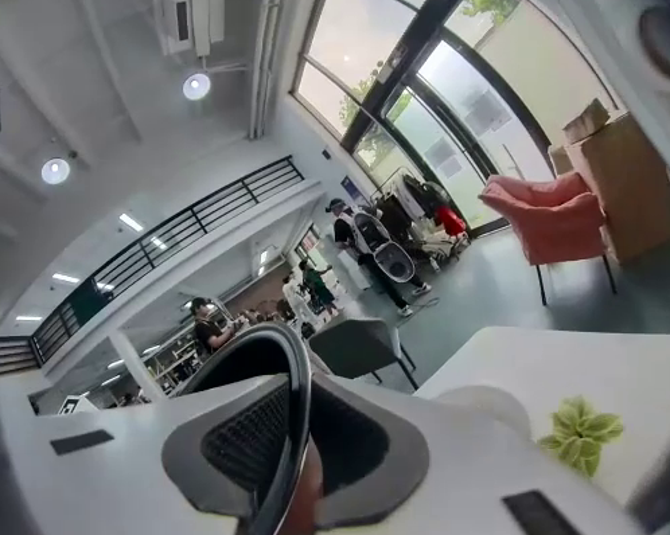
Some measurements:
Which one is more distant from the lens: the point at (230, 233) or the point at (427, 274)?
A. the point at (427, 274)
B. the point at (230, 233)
B

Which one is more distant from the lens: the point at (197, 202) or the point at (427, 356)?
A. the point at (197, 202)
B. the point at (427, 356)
A

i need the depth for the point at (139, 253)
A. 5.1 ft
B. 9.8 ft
B

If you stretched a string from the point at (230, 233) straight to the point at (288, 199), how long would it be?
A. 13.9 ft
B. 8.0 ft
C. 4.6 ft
C

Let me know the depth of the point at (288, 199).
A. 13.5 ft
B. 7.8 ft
A

